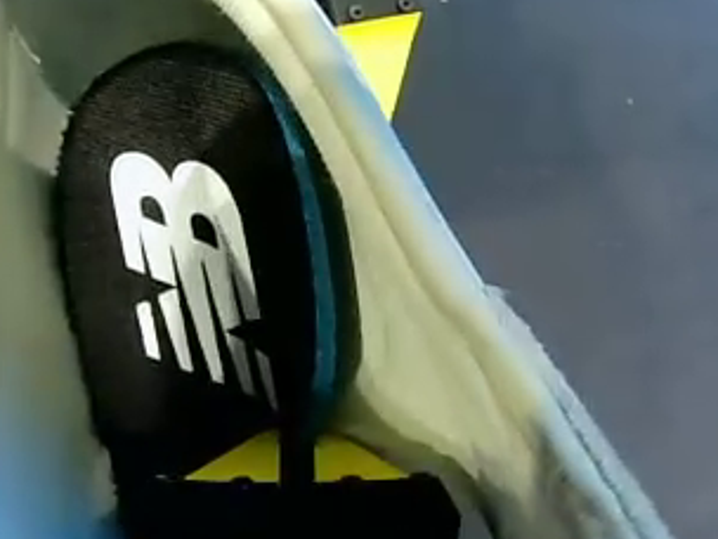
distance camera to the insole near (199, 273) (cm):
10
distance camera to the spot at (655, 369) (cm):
14
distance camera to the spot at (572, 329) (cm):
14
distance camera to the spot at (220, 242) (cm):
10
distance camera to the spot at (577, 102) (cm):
15
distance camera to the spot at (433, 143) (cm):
15
